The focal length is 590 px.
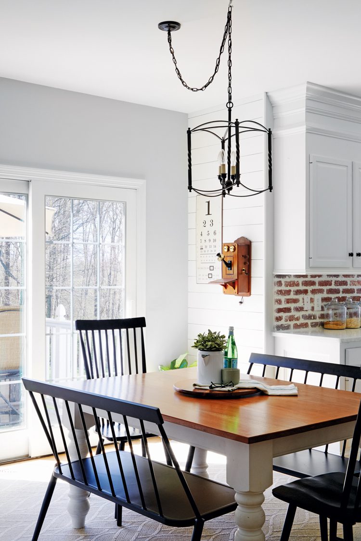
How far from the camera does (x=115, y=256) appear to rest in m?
4.66

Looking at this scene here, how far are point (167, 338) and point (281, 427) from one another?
2.90 metres

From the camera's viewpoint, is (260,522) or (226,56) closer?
(260,522)

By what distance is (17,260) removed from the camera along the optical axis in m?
4.18

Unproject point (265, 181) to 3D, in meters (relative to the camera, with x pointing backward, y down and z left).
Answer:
(-4.36, -0.66, -0.63)

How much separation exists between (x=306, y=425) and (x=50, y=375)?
8.63 ft

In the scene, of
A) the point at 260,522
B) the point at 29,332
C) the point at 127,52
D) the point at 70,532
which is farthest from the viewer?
the point at 29,332

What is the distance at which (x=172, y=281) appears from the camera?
4973mm

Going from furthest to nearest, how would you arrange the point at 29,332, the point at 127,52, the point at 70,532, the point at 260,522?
the point at 29,332, the point at 127,52, the point at 70,532, the point at 260,522

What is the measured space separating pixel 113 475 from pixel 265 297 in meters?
2.21

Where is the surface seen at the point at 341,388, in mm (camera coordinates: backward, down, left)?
(-4008, 799, -1094)

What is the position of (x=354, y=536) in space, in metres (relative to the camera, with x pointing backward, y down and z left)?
(-2.95, 1.32, -0.87)

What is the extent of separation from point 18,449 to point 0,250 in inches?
55.7

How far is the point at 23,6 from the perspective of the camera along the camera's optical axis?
9.52 ft

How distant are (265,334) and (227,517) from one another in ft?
4.73

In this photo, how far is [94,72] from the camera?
3.94 meters

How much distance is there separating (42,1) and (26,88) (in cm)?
136

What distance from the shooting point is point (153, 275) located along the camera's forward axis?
4.84 meters

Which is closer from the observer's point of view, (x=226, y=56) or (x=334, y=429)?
(x=334, y=429)

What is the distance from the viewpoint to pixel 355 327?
4.59 meters

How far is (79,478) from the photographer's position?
2.45m

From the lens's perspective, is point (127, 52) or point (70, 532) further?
point (127, 52)

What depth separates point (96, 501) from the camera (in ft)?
11.3
